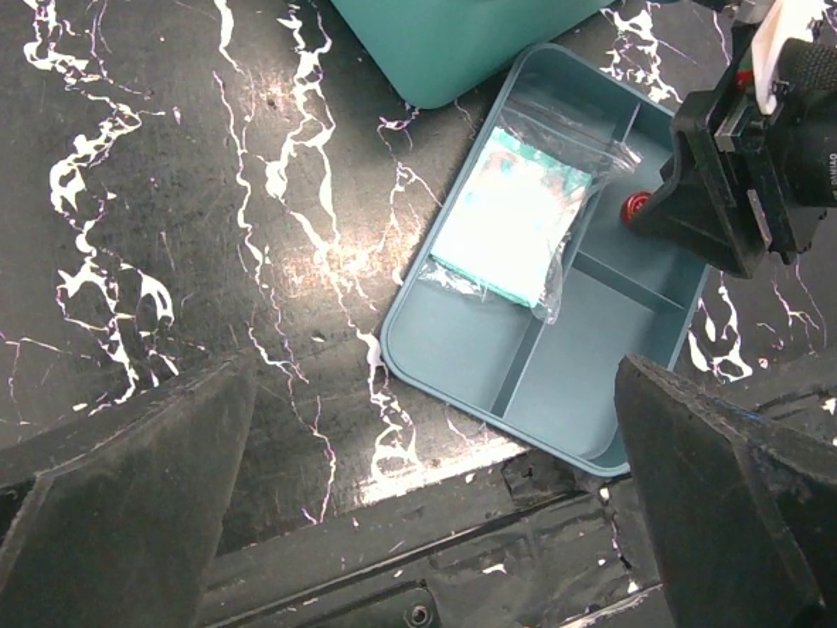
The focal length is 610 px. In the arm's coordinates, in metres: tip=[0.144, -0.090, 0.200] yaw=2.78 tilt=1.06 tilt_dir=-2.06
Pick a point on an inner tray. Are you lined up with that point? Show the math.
Inner tray: pixel (521, 372)
Going straight down, the gripper lands at: (359, 384)
Gap right in the image ≈ 0.088 m
Gap up in the image ≈ 0.008 m
Image right, in the arm's axes = (cos(yaw), sin(yaw)) = (cos(2.78), sin(2.78)) = (-0.935, 0.354)
Image up, in the arm's axes = (-sin(yaw), cos(yaw)) = (-0.354, -0.935)
Move = gap right * image right + gap up * image up = 0.088 * (-0.935, 0.354) + 0.008 * (-0.354, -0.935) = (-0.085, 0.024) m
Goal = tip + move = (0.144, -0.090) + (-0.085, 0.024) = (0.059, -0.066) m
Distance to move = sqrt((-0.085)^2 + 0.024^2) = 0.088 m
Lined up (within 0.02 m)? 0.088 >= 0.02, so no
